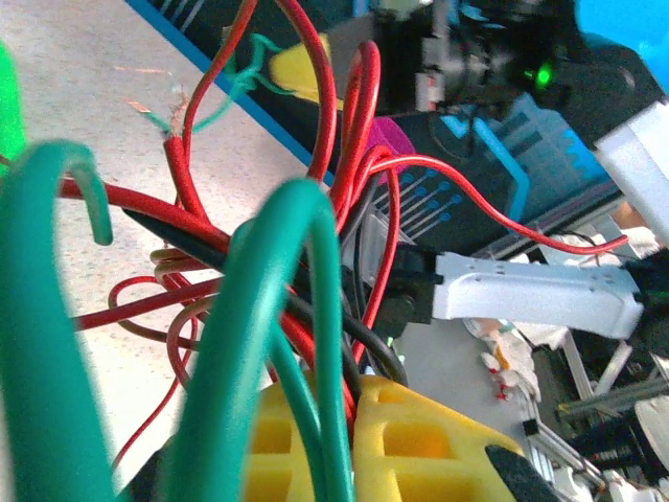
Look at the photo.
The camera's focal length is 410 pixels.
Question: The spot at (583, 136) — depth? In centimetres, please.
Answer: About 30.4 centimetres.

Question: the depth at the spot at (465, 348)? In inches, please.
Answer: About 29.7 inches.

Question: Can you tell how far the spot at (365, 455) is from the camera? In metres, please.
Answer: About 0.061 metres.

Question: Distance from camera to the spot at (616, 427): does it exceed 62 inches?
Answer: Yes.

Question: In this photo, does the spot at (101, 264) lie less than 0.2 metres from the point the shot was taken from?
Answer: No.

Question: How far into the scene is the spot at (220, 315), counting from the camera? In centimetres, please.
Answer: About 3.4 centimetres.

